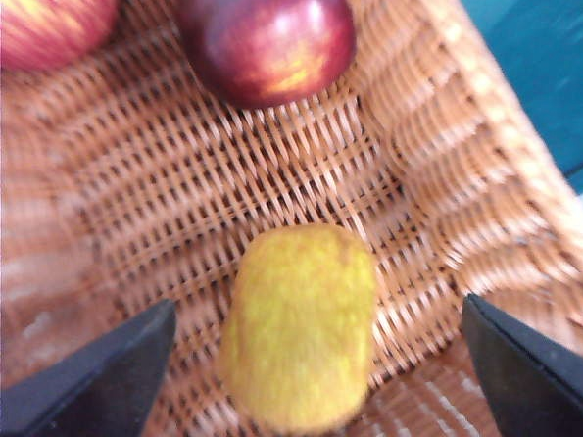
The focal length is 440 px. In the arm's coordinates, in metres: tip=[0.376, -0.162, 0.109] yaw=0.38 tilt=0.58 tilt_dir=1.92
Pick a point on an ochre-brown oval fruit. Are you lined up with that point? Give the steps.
Ochre-brown oval fruit: pixel (299, 324)
Where the gripper would land: (323, 308)
Error right in the picture ≈ -0.007 m
Error up in the picture ≈ -0.005 m
Picture right, in the arm's axes = (cos(yaw), sin(yaw)) = (cos(0.38), sin(0.38)) = (0.929, 0.371)
Picture up, in the arm's axes = (-sin(yaw), cos(yaw)) = (-0.371, 0.929)
Move = error right · picture right + error up · picture up = -0.007 · (0.929, 0.371) + (-0.005) · (-0.371, 0.929) = (-0.005, -0.007) m
New position = tip + move = (0.376, -0.162) + (-0.005, -0.007) = (0.371, -0.169) m
Distance to move = √((-0.005)² + (-0.007)²) = 0.009 m
Lined up (within 0.02 m)? 0.009 < 0.02, so yes
